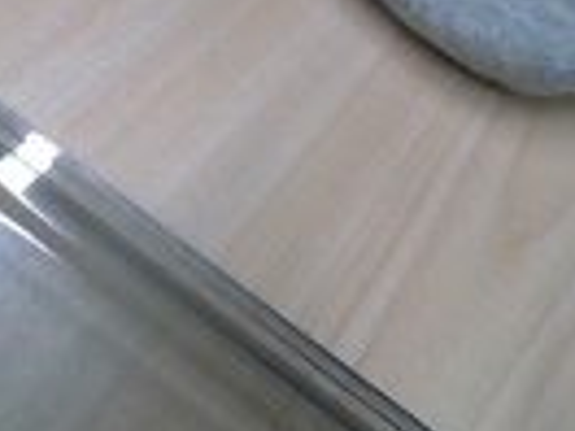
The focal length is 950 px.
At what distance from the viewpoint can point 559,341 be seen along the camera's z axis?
161 mm

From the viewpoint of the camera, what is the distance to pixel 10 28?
152 mm

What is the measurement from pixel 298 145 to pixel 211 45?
24mm

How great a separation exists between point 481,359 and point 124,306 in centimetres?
5.6

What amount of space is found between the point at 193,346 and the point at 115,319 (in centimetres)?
1.2

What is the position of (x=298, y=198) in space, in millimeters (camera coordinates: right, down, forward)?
(1, -3, 156)

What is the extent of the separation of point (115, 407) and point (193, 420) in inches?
0.44

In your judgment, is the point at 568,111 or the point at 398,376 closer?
the point at 398,376

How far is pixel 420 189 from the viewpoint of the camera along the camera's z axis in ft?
0.54

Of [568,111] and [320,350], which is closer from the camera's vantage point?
[320,350]

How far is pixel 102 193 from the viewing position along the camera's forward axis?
5.65 inches

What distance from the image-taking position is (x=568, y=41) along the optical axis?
19.1cm

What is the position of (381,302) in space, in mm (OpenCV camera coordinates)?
(14, 13, 153)

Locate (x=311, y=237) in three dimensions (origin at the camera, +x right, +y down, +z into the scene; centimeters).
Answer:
(0.3, 0.3, 15.4)

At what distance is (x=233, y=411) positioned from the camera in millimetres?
135

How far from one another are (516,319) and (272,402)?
45mm

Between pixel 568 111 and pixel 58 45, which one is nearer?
pixel 58 45

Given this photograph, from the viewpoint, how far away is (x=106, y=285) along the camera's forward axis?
0.450ft

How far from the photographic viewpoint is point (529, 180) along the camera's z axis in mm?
175

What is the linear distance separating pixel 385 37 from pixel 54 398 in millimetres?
93

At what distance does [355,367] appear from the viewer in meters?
0.15
